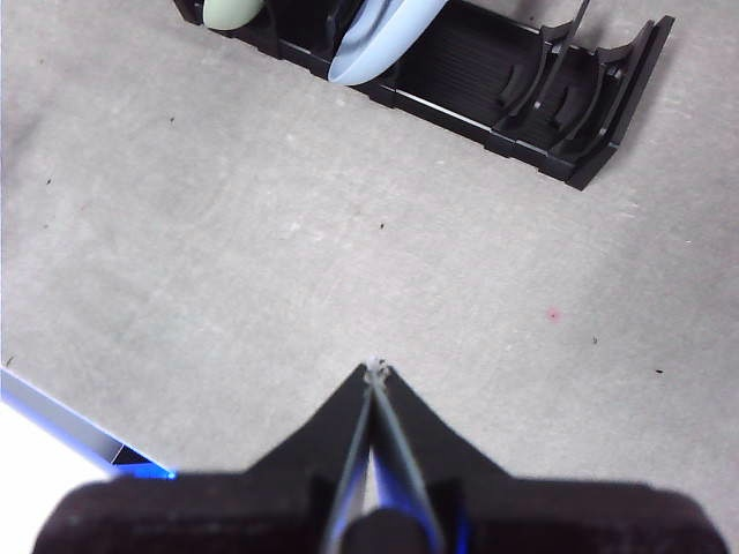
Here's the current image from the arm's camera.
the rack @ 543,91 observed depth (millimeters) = 383
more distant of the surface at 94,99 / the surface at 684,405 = surface at 94,99
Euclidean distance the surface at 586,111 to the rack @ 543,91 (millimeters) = 67
